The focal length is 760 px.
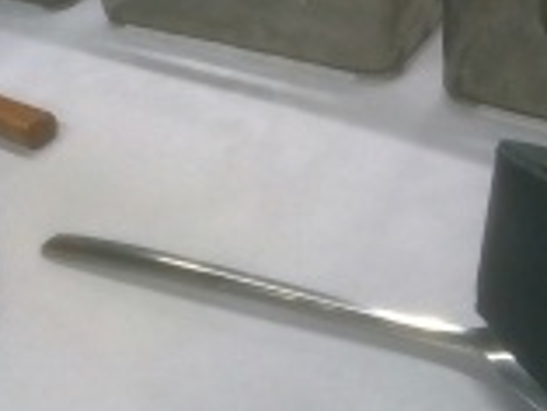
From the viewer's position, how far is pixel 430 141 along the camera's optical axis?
0.834ft

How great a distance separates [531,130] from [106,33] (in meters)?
0.192

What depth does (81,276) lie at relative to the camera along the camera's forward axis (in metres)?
0.228

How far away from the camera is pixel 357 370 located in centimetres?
19.3

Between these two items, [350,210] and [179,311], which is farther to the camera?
[350,210]

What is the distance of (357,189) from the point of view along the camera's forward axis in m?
0.242

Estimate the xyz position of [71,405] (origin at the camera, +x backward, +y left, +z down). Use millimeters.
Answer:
(-194, 52, 51)

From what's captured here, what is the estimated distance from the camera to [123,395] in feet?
0.639

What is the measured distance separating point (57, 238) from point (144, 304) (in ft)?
0.139

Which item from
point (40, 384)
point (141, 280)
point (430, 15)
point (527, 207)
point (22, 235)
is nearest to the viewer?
point (527, 207)

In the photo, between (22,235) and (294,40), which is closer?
(22,235)

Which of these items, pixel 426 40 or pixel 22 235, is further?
pixel 426 40

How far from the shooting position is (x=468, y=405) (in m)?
0.184

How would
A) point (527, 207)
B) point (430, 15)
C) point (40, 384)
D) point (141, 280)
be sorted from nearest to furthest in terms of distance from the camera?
point (527, 207) < point (40, 384) < point (141, 280) < point (430, 15)

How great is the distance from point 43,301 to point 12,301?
0.010 m

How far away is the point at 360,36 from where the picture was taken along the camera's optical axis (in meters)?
0.271

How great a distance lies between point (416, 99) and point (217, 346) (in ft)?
0.393

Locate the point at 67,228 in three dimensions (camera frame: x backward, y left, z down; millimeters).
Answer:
(-245, 68, 8)

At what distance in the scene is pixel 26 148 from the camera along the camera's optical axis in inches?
11.11

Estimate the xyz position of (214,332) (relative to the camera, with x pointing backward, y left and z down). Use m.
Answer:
(-0.207, 0.017, 0.034)

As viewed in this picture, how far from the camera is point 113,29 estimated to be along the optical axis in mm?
344

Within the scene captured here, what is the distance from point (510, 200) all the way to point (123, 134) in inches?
7.96
